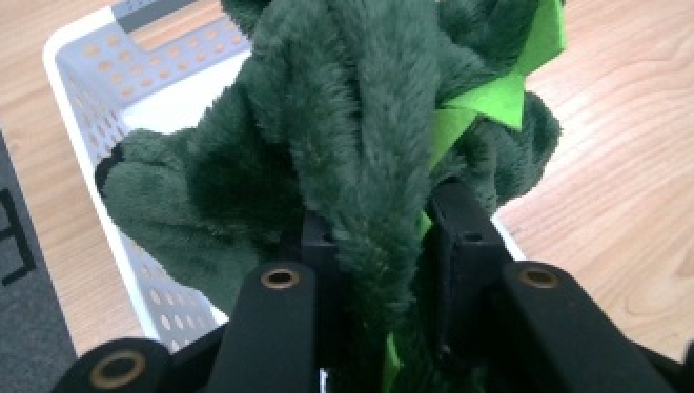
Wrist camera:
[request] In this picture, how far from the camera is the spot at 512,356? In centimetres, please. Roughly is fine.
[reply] 7 cm or so.
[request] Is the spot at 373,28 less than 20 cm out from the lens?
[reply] Yes
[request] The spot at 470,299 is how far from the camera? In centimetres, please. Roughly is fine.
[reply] That's 8 cm.
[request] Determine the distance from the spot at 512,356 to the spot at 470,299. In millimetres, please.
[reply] I get 12 mm.
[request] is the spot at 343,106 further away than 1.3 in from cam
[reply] Yes
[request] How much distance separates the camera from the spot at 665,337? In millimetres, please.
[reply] 281 mm.
